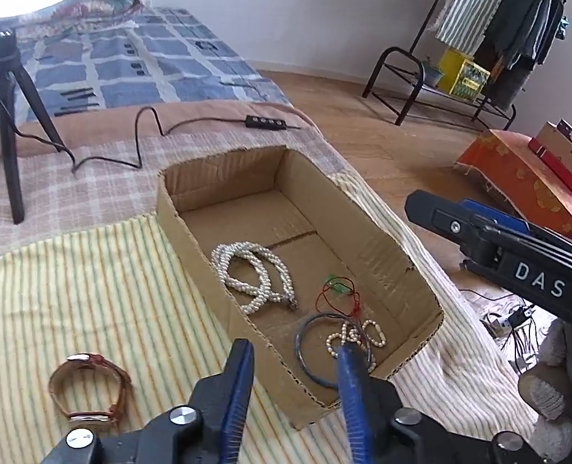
the depth at the point at (141, 179)? Roughly is fine.
0.38 meters
What's the spatial distance between the point at (353, 304) and the point at (331, 165)? Roughly is fine.
0.26 meters
Quick sanity check: the point at (204, 37) more than 2 meters out from the camera?
no
What's the distance to the point at (331, 165) from the camera position? Roughly is fine.
0.52 meters
Am I right that the point at (270, 398) is closer to the camera than the point at (54, 103), or not?
yes
Depth of the point at (78, 351) from the viewer? Roughly is fine.
0.22 meters
depth of the point at (353, 304)
Roughly is fine.
0.33 meters
Length of the straight line joining the point at (141, 179) and the point at (270, 398)? Roughly is fine.
0.29 meters
